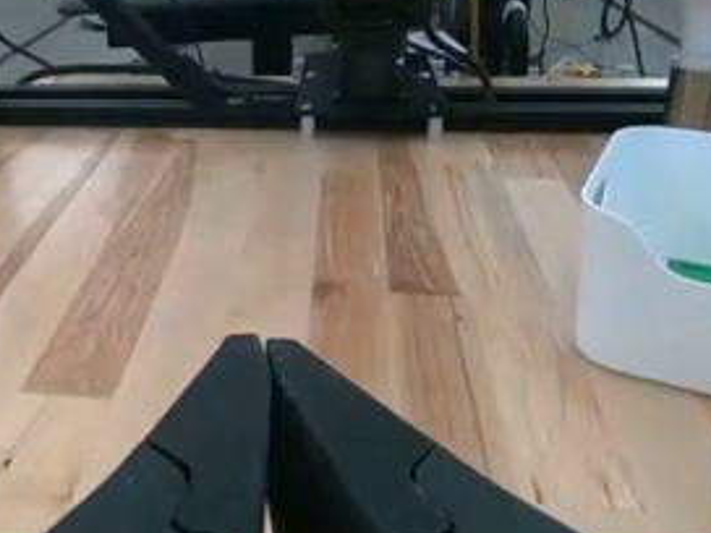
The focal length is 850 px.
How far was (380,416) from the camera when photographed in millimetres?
82

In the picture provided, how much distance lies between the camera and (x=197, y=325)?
17.92 inches

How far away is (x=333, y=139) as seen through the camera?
72.5 centimetres

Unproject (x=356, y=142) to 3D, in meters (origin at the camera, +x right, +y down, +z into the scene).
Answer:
(-0.002, -0.104, 0.726)

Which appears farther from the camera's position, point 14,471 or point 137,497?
point 14,471

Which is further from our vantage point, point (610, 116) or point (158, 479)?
point (610, 116)

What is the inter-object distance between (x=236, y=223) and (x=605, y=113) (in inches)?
14.28

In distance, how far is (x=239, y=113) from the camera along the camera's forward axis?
75.1 centimetres

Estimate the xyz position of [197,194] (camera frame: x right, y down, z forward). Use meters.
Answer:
(-0.115, -0.052, 0.610)

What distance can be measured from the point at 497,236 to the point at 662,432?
0.651ft

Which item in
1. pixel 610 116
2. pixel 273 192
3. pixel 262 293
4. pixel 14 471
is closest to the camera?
pixel 14 471

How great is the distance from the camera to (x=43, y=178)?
631mm

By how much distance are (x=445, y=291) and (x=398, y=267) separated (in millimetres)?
35

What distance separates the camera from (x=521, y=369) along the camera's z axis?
0.44 m

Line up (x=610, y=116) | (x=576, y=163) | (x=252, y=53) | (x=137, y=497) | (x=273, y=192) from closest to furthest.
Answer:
(x=137, y=497) → (x=273, y=192) → (x=576, y=163) → (x=610, y=116) → (x=252, y=53)

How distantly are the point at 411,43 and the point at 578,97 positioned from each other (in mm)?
156

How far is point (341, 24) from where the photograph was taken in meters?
0.72

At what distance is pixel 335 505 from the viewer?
72mm

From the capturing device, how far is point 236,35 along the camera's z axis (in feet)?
3.43

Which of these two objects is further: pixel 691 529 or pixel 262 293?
pixel 262 293

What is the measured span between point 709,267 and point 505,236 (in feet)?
0.38

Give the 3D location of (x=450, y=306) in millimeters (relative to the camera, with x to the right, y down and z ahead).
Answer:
(49, 22, 487)

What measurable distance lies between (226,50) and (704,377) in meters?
0.78
